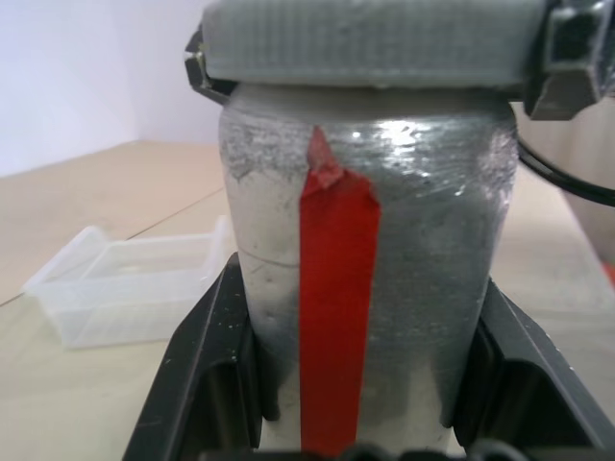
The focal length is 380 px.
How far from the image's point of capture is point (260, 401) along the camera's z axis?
2.75 inches

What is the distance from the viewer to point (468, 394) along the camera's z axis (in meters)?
0.067

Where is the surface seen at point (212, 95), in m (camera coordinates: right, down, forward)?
(-0.017, -0.024, 0.066)

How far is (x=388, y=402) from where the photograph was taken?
0.206 ft

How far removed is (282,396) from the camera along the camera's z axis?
0.068m

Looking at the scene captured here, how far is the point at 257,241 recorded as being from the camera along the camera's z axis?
0.058 metres

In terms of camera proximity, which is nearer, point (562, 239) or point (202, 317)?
point (202, 317)

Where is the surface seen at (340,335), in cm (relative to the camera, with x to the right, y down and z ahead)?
(0.5, 1.6, 5.7)

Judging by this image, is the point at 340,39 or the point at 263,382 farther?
the point at 263,382

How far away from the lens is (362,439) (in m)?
0.066

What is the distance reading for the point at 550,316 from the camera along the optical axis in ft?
0.721

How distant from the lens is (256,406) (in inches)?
2.63

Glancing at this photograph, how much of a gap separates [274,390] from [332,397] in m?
0.012

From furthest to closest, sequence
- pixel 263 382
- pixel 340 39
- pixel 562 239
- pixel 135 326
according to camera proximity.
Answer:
pixel 562 239
pixel 135 326
pixel 263 382
pixel 340 39

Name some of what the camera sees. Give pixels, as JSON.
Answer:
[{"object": "jar", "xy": [370, 260]}]

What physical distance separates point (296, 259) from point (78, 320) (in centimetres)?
20.3

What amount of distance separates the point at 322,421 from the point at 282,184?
0.040 metres
